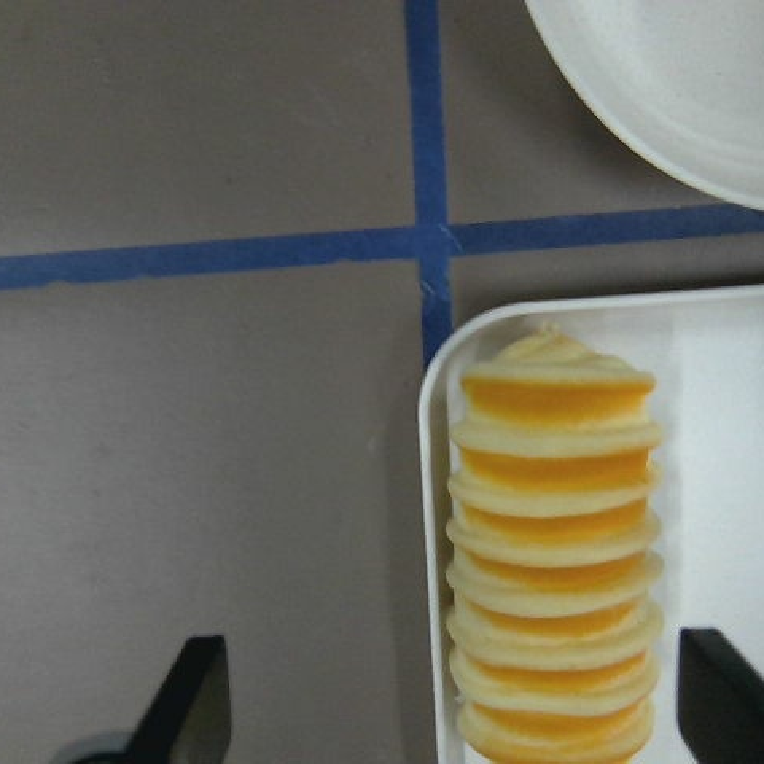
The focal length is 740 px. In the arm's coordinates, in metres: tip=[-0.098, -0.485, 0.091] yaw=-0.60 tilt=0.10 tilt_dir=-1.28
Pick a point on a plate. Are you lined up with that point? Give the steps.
Plate: at (763, 102)
Spot straight below the gripper: (406, 503)
Error right in the picture ≈ 0.110 m
Error up in the picture ≈ 0.128 m
Picture right, in the arm's axes = (cos(yaw), sin(yaw)) = (cos(-0.60), sin(-0.60)) = (0.825, -0.565)
Picture up, in the arm's axes = (-sin(yaw), cos(yaw)) = (0.565, 0.825)
Move = error right · picture right + error up · picture up = 0.110 · (0.825, -0.565) + 0.128 · (0.565, 0.825) = (0.163, 0.043) m
New position = tip + move = (-0.098, -0.485) + (0.163, 0.043) = (0.065, -0.442) m
Distance to move = √(0.163² + 0.043²) = 0.169 m
Lined up (within 0.02 m)? 0.169 ≥ 0.02, so no
